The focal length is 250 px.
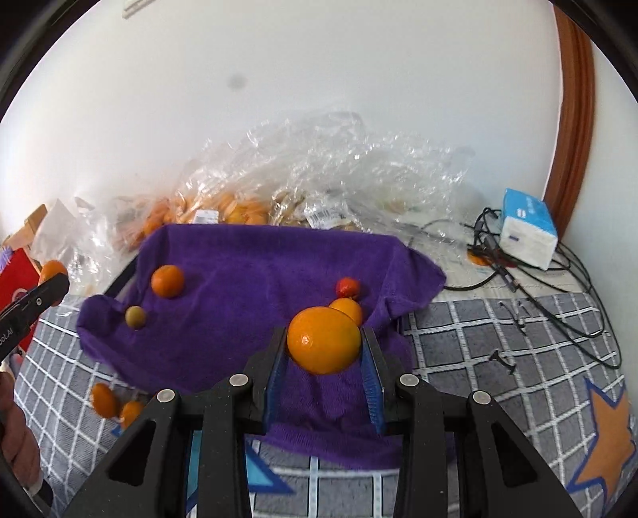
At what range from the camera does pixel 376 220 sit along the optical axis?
0.294m

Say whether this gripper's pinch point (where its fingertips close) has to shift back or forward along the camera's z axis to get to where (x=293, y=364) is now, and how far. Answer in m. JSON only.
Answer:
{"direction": "forward", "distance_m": 0.054}

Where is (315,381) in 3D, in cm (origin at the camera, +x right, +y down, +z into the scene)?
(-0.6, 8.4, 17.3)

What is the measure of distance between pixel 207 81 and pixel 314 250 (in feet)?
1.124

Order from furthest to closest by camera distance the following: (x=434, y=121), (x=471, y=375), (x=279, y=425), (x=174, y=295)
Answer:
(x=434, y=121), (x=174, y=295), (x=471, y=375), (x=279, y=425)

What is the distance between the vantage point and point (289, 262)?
0.274m

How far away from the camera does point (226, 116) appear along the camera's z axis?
32.2cm

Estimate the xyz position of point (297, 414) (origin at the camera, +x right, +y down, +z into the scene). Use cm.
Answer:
(-1.9, 10.2, 15.4)

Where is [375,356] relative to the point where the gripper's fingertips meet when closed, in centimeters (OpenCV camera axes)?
(1.9, -0.4, -4.1)

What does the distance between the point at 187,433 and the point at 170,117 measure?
482 mm

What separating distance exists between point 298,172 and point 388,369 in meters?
0.308

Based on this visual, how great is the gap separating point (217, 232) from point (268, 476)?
0.272 m

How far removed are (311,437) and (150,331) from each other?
0.657 feet

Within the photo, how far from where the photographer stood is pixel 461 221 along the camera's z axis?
32.5 centimetres

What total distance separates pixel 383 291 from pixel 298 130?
0.878 ft

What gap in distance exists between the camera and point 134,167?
375mm

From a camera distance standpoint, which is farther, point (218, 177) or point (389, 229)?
point (218, 177)

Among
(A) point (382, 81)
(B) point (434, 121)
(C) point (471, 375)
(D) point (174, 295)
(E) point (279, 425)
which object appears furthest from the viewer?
(B) point (434, 121)

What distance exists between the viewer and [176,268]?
0.242 metres

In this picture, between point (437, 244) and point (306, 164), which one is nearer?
point (437, 244)

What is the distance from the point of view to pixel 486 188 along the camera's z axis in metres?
0.359

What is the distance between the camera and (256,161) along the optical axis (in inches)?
12.99

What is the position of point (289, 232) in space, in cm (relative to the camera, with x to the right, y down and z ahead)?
(-3.8, -4.3, 27.2)

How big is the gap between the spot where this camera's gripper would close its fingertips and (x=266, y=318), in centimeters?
10.6

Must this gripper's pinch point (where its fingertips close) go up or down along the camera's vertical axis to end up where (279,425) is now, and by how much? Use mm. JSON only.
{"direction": "down", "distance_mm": 54}

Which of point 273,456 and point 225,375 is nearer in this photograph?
point 273,456

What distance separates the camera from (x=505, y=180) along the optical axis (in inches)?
13.44
